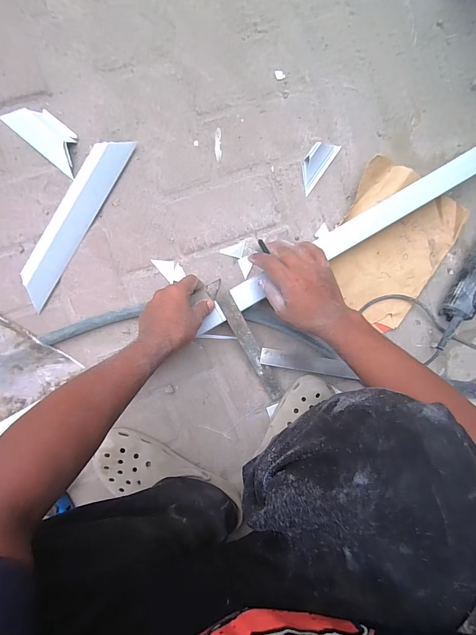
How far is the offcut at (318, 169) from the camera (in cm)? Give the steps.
Opposite edges: (340, 146), (305, 195)
Real size ≈ 10.8 cm
Apparent size = √((340 − 305)² + (195 − 146)²) = 60 px
Focal length ≈ 340 px
Depth = focal length × real size / apparent size = 340 × 10.8 / 60 = 61.2 cm
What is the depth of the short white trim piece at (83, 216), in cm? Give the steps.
Opposite edges: (128, 142), (32, 306)
Real size ≈ 32.1 cm
Apparent size = √((128 − 32)² + (306 − 142)²) = 190 px
Depth = focal length × real size / apparent size = 340 × 32.1 / 190 = 57.4 cm
